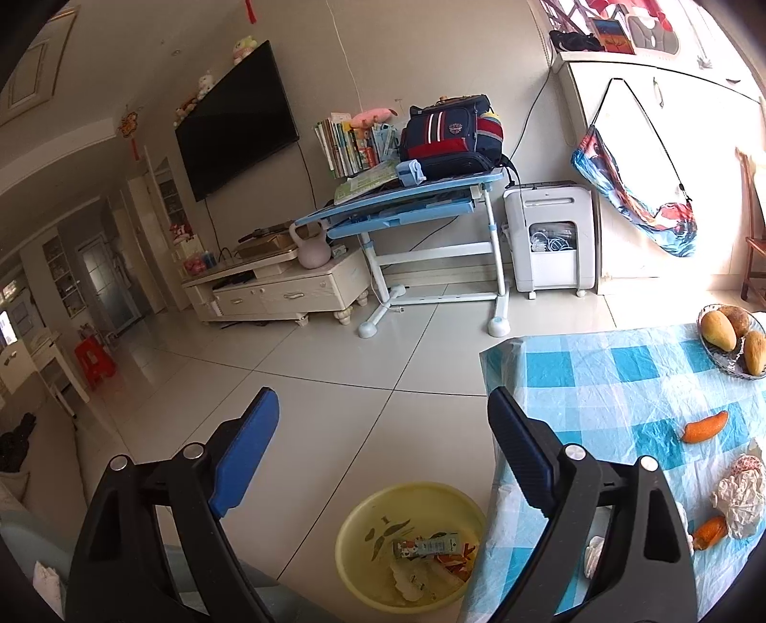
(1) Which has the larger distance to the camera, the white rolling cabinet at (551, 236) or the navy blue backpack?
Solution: The white rolling cabinet is the farther one.
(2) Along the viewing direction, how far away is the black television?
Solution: Somewhere near 138.5 centimeters.
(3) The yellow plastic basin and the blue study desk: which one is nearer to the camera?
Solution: The yellow plastic basin sits closer.
